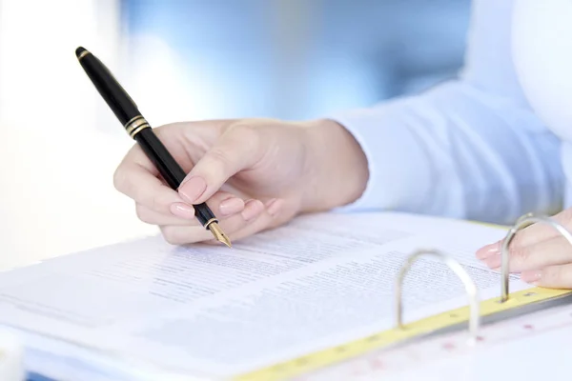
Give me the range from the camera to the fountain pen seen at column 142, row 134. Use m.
0.735 meters
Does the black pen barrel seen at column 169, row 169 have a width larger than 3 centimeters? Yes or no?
no
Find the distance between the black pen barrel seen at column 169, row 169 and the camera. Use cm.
72.6 centimeters
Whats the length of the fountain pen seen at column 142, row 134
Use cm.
14.1 centimeters
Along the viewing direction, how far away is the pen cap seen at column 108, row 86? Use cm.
74.3 centimeters
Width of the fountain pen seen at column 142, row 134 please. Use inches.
0.5 inches
